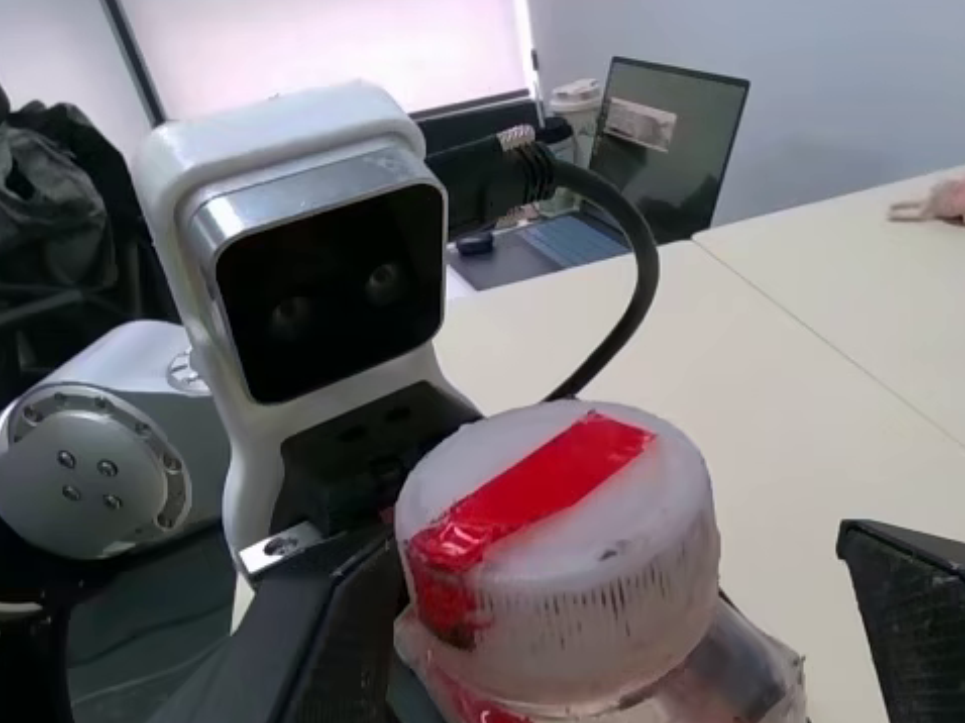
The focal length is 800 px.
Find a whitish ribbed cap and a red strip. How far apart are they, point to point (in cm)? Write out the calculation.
Whitish ribbed cap: at (580, 606), depth ≈ 8.2 cm
Red strip: at (584, 455), depth ≈ 9.3 cm
Gap in the image plane ≈ 1.6 cm
Depth gap = 9.3 − 8.2 = 1.1 cm
Total distance = √(gap in the image plane² + depth gap²) = √(1.6² + 1.1²) = 1.9 cm
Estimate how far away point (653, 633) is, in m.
0.087
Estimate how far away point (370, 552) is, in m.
0.090
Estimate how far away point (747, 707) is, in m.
0.099
